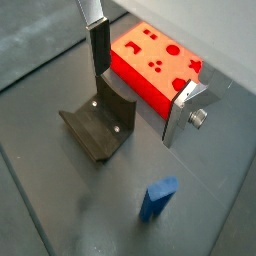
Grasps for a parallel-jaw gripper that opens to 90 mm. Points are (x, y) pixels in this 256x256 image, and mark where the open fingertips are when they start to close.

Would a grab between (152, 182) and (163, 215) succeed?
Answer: Yes

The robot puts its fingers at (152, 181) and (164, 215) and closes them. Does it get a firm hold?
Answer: Yes

